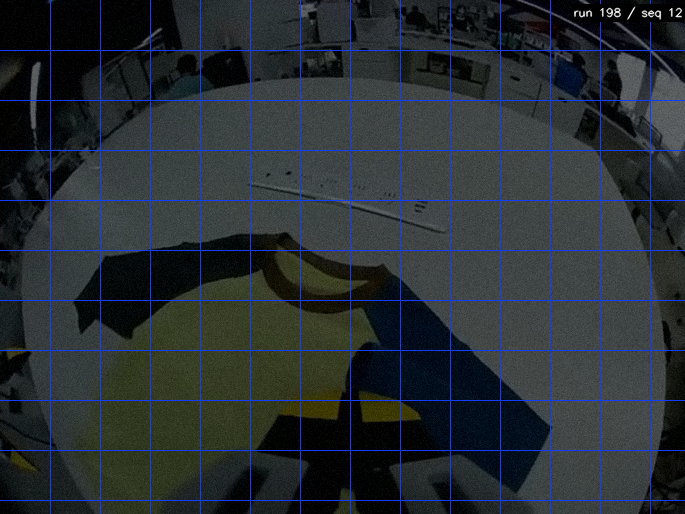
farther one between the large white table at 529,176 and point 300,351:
large white table at 529,176
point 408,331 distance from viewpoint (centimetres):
21.7
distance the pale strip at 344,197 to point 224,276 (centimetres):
18.0
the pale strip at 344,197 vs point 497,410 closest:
point 497,410
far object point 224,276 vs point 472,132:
point 472,132
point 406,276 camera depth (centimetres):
25.7
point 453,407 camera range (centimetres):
16.3
